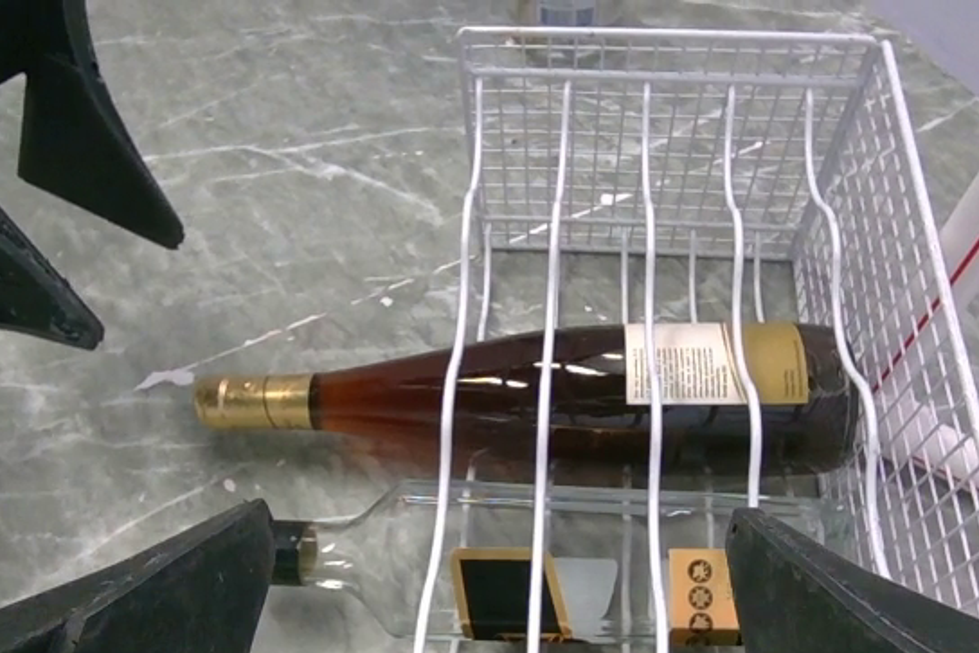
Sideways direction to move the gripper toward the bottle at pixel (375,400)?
left

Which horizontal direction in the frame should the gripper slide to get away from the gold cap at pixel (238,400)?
right

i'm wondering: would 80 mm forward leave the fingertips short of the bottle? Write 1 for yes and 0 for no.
1

